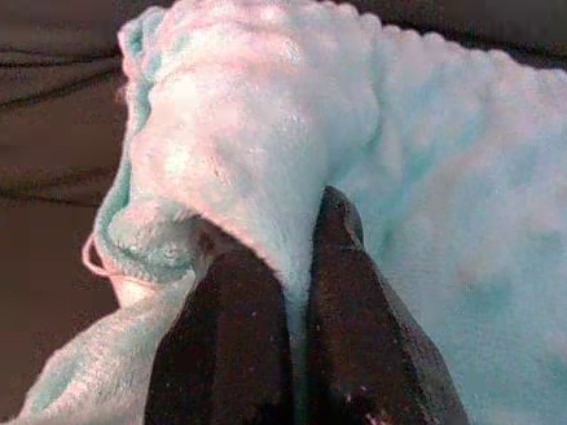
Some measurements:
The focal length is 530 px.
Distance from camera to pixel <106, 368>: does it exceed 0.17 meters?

Nope

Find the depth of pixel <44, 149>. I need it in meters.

It's roughly 0.581 meters from the lens.

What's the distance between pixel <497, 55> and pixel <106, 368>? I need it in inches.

Estimated: 5.9 inches.

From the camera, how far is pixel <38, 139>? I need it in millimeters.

Roughly 578 millimeters.

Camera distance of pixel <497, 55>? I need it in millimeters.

Around 168 millimeters.

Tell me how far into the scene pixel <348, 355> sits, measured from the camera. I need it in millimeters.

That's 63 millimeters.

